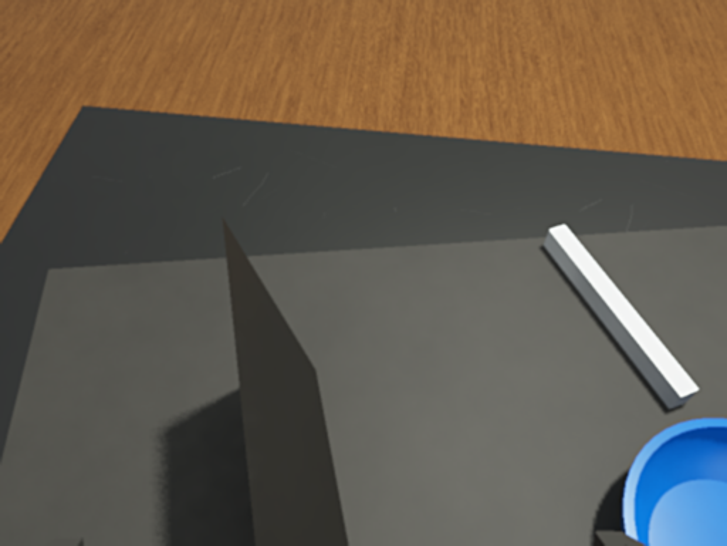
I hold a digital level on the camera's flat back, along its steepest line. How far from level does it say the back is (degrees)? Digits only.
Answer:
39
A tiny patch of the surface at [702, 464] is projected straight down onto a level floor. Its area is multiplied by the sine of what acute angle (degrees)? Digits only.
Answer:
46
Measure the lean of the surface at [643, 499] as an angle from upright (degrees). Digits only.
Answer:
43
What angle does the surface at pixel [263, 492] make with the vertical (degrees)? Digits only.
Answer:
15
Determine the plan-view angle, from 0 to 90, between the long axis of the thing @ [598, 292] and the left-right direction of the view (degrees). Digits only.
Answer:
68
